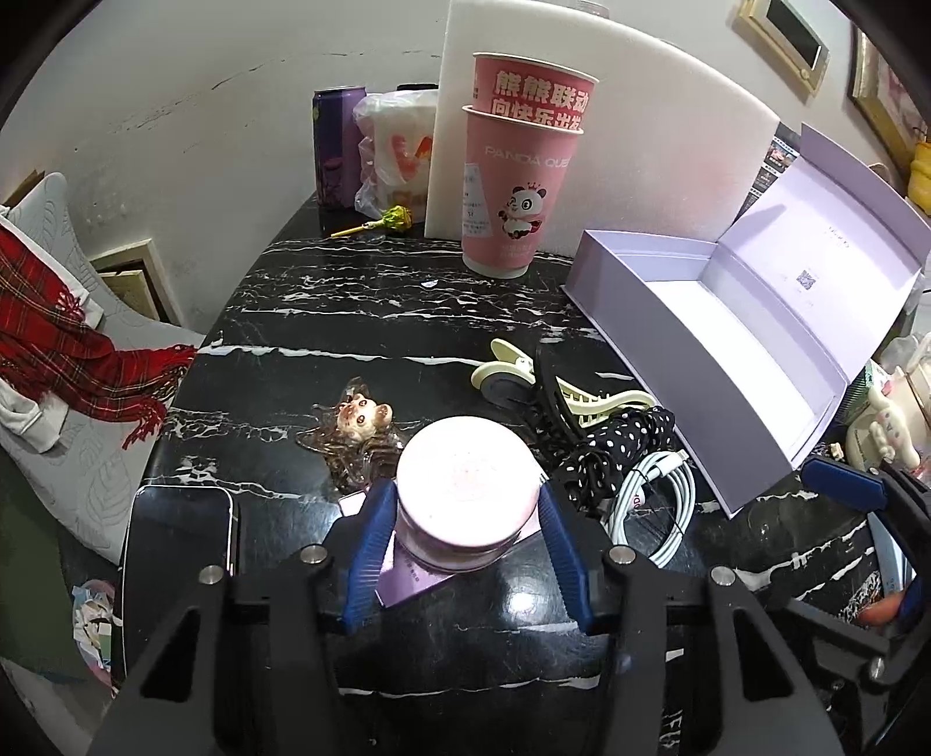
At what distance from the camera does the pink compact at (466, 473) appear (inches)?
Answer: 5in
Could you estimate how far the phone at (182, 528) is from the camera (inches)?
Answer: 5in
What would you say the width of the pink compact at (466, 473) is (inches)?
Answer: 2in
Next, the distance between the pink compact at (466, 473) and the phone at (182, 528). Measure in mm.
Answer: 141mm
